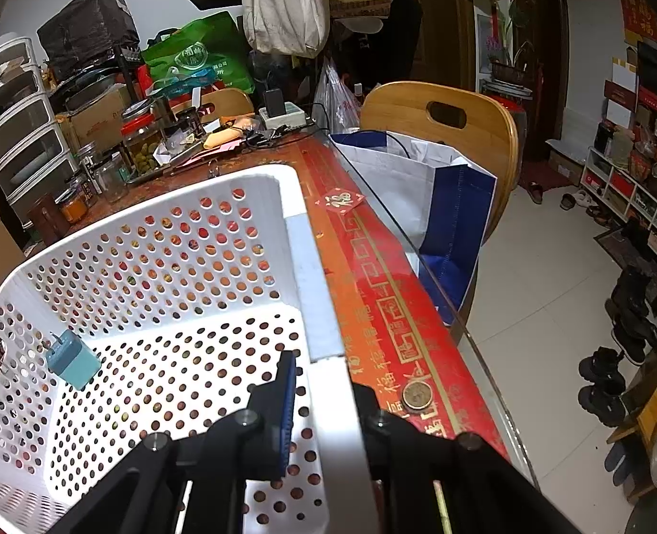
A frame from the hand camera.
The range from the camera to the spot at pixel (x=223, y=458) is 6cm.
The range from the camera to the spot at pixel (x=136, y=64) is 83cm.
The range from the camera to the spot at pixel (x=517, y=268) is 127cm.
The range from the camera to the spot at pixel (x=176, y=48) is 79cm.
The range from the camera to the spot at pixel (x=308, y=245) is 11cm.
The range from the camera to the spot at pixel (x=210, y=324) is 23cm.
